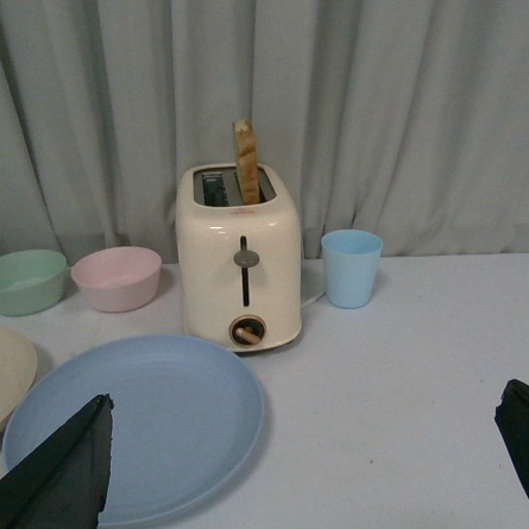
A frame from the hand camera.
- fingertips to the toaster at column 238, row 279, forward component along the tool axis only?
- Approx. 13.4 inches
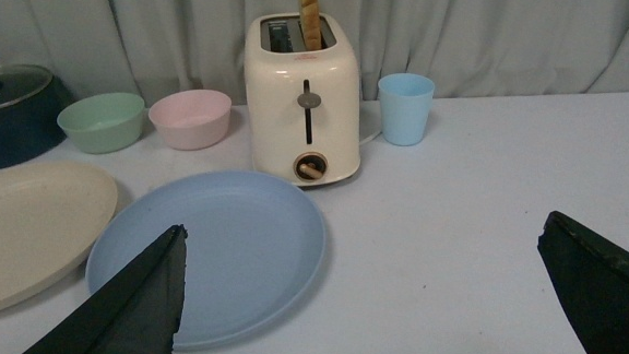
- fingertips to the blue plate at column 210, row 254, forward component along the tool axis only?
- Approx. 9.6 inches
